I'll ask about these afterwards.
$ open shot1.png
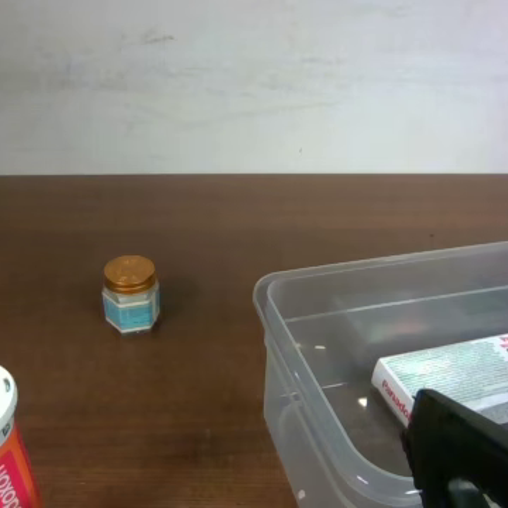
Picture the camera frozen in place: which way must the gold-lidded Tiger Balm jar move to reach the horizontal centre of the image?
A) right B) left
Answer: A
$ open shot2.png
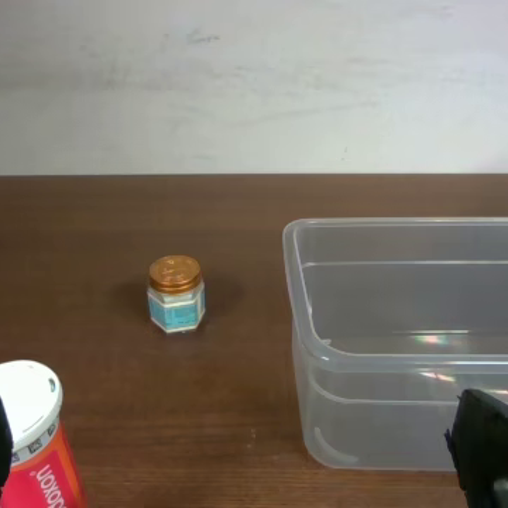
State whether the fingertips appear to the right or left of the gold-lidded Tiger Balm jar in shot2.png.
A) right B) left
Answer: A
